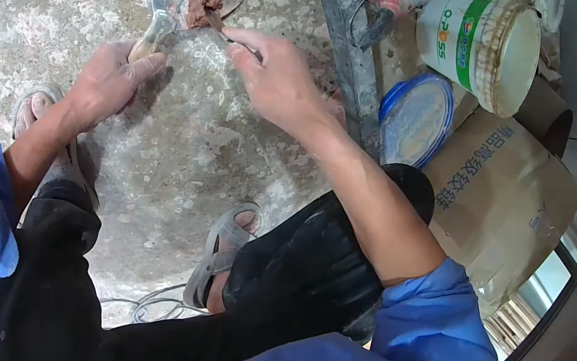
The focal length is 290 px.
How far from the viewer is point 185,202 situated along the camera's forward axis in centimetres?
49.8

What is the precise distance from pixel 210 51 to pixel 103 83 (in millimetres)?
178

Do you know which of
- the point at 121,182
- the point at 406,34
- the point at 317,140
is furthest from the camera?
the point at 406,34

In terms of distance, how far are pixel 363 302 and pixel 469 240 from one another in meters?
0.41

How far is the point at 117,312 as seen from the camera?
65.0 centimetres

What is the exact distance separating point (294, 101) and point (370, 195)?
0.11m

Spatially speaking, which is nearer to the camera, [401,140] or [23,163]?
[23,163]

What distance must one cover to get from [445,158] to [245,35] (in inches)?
25.69

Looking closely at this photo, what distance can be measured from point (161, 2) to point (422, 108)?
0.58m

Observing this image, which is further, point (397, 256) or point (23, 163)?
point (397, 256)

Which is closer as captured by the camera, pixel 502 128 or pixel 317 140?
pixel 317 140

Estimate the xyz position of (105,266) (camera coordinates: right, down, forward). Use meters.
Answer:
(-0.399, 0.197, 0.519)

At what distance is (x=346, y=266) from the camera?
13.71 inches

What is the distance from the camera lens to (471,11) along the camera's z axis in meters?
0.35

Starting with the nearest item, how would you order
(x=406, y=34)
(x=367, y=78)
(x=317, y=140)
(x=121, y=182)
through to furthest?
(x=317, y=140) → (x=367, y=78) → (x=121, y=182) → (x=406, y=34)

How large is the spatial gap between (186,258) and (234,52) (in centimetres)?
48.3

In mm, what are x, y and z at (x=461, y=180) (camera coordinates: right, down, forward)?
(446, 2, 633)

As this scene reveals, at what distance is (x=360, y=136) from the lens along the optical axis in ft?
1.32

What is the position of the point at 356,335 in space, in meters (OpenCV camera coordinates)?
(0.097, 0.203, 0.332)

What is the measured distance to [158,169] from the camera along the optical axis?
0.43 m

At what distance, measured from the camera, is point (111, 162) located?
384 mm

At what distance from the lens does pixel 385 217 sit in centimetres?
26.6

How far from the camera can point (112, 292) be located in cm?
59.4
